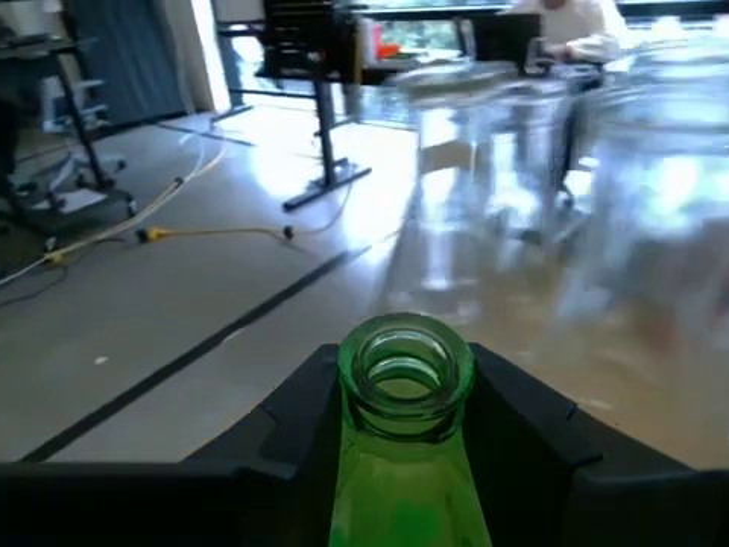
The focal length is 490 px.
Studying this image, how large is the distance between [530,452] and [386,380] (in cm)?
3.6

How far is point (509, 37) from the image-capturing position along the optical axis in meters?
2.04

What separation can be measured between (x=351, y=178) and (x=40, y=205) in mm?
1853

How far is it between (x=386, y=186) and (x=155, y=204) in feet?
4.74

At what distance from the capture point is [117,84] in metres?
3.99

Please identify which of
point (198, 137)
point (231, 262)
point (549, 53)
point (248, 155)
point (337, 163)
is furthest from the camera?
point (198, 137)

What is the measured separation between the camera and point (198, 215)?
9.353 ft

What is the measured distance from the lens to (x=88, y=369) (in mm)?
1755

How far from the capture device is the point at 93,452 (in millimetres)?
1434

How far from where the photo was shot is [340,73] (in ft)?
7.12

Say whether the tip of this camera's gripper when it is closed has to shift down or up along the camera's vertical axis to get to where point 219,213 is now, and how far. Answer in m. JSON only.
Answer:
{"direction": "up", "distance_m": 0.370}

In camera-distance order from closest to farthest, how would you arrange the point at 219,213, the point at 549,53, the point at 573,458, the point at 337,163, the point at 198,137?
the point at 573,458 < the point at 549,53 < the point at 219,213 < the point at 337,163 < the point at 198,137

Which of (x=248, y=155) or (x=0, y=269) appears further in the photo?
(x=248, y=155)

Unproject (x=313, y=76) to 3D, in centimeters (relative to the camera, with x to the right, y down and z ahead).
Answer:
(-23.8, -90.8, 226.9)

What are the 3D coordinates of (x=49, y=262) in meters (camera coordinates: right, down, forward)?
(-1.630, -0.059, 2.480)

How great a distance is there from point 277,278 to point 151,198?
142.6 cm

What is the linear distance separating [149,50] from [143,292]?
295.3cm

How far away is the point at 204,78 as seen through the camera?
4425 mm

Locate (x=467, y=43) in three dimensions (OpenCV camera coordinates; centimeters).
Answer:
(45.4, -102.5, 220.3)

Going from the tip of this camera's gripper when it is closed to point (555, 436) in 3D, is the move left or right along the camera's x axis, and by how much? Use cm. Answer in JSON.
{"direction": "right", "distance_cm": 1.8}

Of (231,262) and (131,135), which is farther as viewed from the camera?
(131,135)

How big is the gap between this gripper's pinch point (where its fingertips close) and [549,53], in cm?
230.7

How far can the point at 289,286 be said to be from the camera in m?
2.15

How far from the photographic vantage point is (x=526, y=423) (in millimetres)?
71

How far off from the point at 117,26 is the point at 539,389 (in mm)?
4776

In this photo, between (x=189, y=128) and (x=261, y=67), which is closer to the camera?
(x=261, y=67)

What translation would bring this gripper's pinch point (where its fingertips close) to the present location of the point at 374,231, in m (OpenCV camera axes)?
(0.040, -0.234, 2.427)
